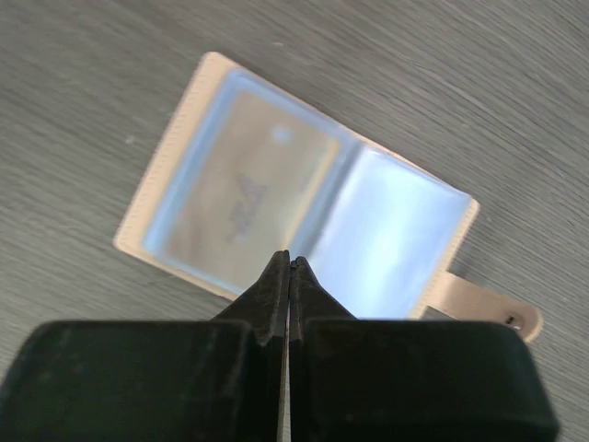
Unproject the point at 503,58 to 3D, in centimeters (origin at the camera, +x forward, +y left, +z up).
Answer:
(18.9, -11.0, 8.6)

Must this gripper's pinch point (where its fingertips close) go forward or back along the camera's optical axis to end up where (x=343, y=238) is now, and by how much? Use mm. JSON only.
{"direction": "forward", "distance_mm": 31}

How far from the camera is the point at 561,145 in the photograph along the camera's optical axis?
0.650ft

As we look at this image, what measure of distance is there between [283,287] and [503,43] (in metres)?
0.180

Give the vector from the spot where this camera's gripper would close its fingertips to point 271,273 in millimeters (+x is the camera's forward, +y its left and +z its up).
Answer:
(-28, 5, 0)

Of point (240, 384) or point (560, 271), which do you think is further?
point (560, 271)

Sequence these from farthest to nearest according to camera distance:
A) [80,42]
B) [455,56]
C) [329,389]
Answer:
[455,56]
[80,42]
[329,389]

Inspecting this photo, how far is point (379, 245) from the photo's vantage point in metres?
0.183

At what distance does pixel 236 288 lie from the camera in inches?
6.98

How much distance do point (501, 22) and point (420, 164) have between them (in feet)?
0.281

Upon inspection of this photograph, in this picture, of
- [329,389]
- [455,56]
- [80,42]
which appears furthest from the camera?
[455,56]

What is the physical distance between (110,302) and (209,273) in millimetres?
51

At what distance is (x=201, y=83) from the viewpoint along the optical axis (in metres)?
0.170

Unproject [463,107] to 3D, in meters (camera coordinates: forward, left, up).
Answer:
(0.189, -0.088, 0.060)

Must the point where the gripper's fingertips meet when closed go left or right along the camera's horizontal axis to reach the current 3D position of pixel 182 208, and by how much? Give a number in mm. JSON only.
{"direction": "left", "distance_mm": 52}

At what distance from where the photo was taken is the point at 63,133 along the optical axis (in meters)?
0.165

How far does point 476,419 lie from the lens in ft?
0.097

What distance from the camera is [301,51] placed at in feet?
0.576

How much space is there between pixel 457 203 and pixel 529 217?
0.049m

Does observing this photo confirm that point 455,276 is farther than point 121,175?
Yes

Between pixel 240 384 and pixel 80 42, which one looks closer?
pixel 240 384

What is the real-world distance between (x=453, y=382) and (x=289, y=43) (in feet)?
0.576

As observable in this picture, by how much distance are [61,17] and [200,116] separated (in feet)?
0.243

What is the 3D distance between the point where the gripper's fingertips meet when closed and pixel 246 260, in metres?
0.034

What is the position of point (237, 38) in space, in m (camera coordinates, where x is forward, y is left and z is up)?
(0.171, 0.028, 0.087)

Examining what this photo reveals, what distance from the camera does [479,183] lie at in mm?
194

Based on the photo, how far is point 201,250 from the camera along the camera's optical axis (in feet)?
0.574
